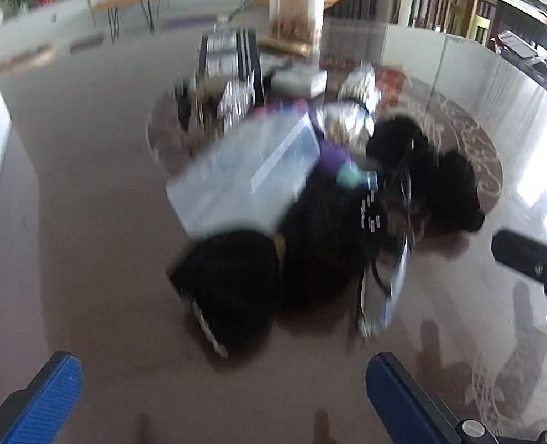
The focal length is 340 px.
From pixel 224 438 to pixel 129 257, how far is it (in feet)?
0.380

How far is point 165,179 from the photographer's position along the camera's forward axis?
0.762 feet

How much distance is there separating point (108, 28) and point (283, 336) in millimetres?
2843

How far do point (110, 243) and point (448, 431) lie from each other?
7.73 inches

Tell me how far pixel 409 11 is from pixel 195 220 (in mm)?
2559

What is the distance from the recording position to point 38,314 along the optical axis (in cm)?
15.4

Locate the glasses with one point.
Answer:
[382, 294]

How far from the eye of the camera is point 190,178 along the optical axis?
0.604 ft

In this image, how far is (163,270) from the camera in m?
0.181

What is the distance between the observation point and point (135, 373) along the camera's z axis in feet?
0.460

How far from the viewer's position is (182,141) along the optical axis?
0.265 m

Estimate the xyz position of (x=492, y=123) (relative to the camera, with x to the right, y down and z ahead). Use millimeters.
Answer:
(276, -127, 348)

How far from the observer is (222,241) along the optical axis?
0.143m

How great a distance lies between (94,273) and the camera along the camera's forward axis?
0.578 ft

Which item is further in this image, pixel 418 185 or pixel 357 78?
pixel 357 78

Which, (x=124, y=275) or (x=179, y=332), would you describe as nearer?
(x=179, y=332)

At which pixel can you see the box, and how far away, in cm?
(241, 173), 18.5 cm

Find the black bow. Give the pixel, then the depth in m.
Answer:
[230,283], 0.139 m

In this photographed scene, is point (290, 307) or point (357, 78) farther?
point (357, 78)

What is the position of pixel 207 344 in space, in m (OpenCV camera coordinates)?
(-0.031, 0.059, 0.154)
